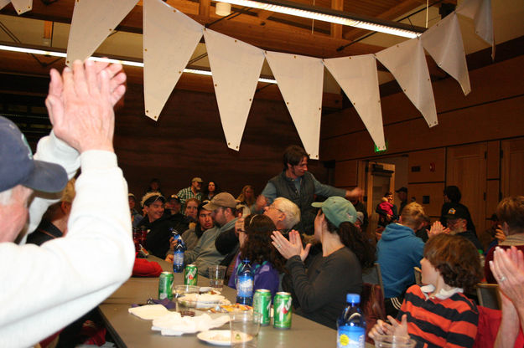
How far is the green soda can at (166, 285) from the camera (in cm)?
222.3
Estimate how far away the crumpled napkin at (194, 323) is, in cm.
170.4
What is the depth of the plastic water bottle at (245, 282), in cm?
210.4
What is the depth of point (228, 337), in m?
1.57
